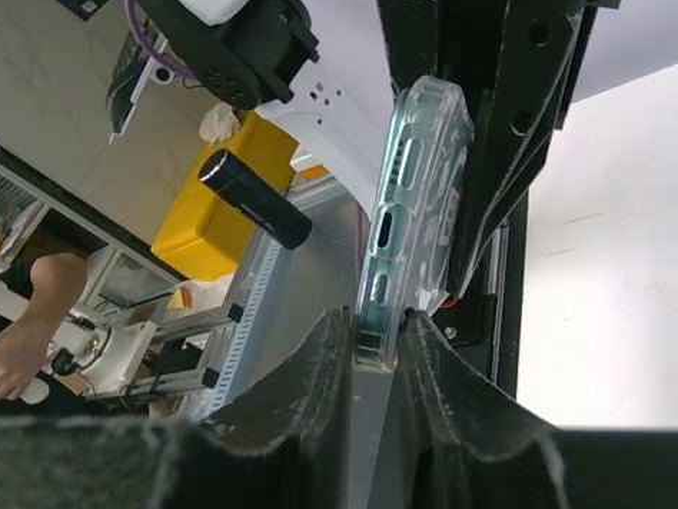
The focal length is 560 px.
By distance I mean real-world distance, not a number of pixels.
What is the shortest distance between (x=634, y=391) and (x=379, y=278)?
1.379ft

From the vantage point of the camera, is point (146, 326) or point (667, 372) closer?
point (667, 372)

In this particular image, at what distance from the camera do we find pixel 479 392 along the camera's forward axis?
0.087m

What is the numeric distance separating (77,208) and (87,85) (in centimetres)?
56.4

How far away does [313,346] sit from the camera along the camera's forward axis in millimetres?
111

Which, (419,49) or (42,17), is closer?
(419,49)

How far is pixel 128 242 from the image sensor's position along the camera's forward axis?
2.699 meters

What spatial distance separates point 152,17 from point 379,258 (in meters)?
0.354

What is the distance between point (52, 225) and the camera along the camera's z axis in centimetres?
265.0

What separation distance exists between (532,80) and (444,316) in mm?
495

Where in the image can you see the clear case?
(416, 212)

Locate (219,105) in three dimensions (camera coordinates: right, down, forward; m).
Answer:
(-0.597, -0.752, 2.848)

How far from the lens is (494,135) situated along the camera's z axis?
0.196 m

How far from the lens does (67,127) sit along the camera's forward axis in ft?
8.315

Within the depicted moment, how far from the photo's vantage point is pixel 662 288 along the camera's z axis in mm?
495

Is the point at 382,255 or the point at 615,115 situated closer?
the point at 382,255

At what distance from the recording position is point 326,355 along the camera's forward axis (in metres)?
0.105

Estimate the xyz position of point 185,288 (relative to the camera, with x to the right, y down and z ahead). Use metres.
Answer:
(-0.772, 0.170, 2.881)
